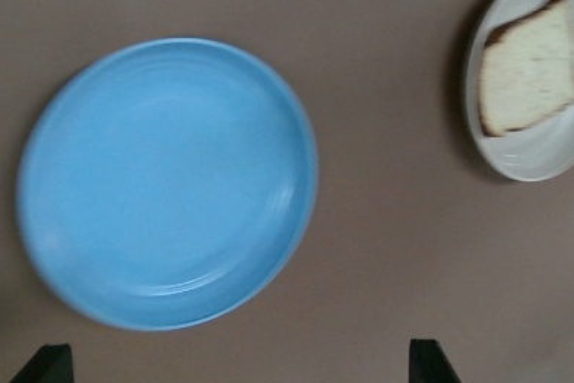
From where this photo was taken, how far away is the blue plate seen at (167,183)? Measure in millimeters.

390

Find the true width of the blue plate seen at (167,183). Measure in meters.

0.204

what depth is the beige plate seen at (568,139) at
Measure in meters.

0.569

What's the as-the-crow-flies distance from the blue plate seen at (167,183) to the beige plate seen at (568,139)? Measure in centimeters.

41.1

